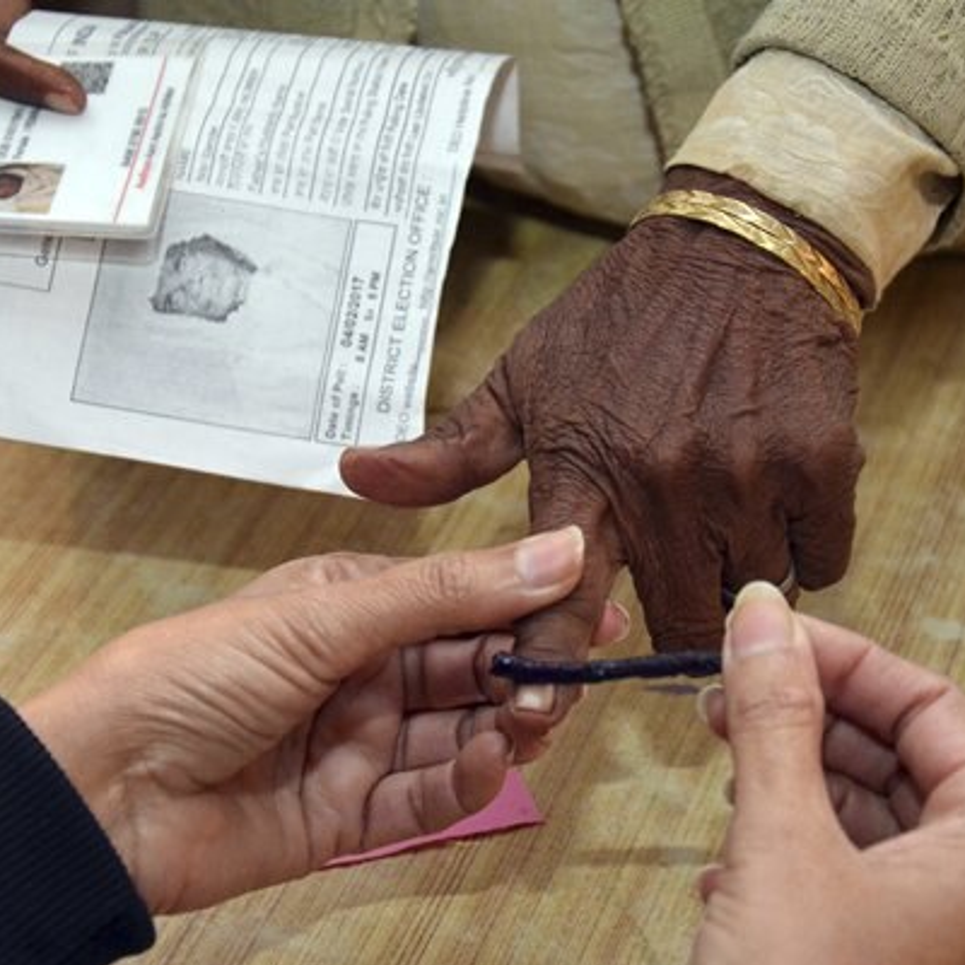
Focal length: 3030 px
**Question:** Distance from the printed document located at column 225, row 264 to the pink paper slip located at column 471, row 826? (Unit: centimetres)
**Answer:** roughly 18.7 cm

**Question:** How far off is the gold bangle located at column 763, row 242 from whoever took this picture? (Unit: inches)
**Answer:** Roughly 31.3 in from the viewpoint.

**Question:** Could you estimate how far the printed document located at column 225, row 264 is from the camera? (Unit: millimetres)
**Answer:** About 878 mm from the camera.

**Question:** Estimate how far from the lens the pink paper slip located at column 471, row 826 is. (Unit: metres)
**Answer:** Depth: 0.803 m.

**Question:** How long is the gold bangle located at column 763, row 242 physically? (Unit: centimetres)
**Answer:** It measures roughly 6.1 cm.

